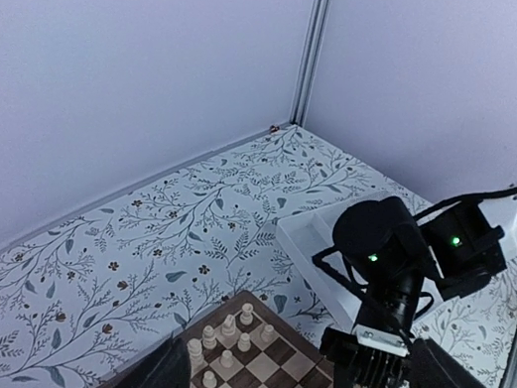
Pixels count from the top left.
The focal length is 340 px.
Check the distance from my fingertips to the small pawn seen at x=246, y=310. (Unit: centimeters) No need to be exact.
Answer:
32 centimeters.
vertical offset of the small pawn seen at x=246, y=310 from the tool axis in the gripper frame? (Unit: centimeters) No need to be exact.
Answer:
22 centimeters down.
